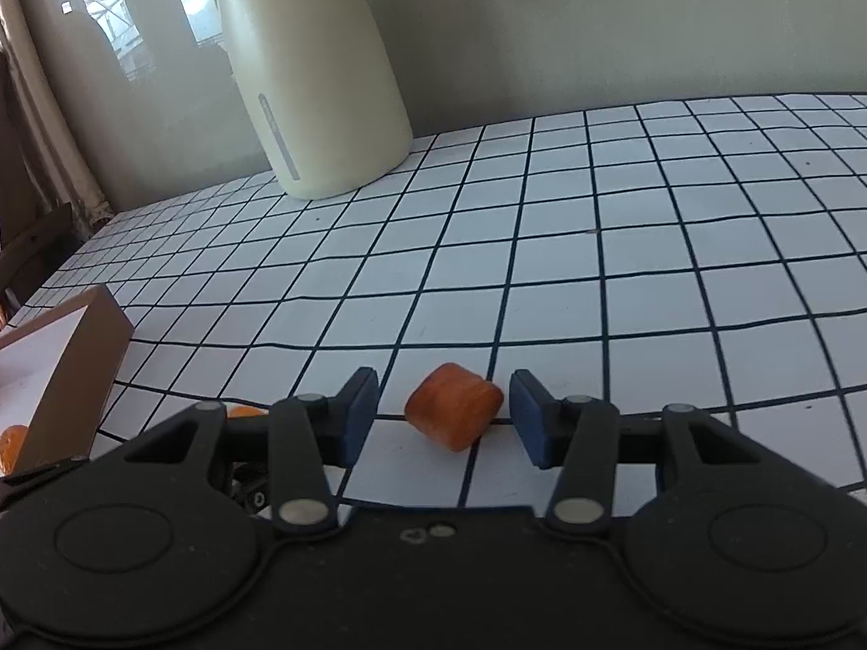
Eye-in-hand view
- Who is nearer to the camera, the orange carrot chunk or the box?
- the orange carrot chunk
- gripper aperture needed for the orange carrot chunk?
- approx. 2.8 cm
